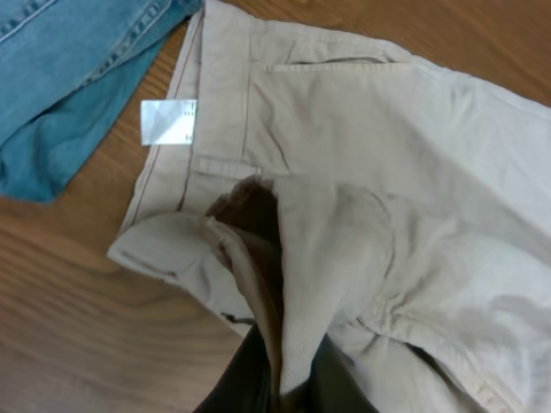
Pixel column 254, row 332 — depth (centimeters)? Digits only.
8.4
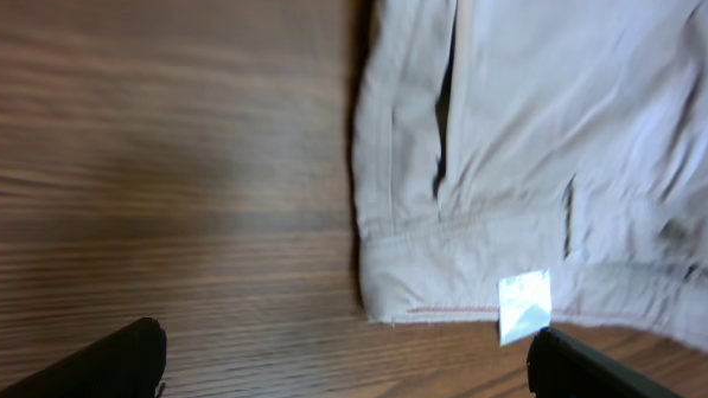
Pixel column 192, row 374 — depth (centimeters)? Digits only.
16.5
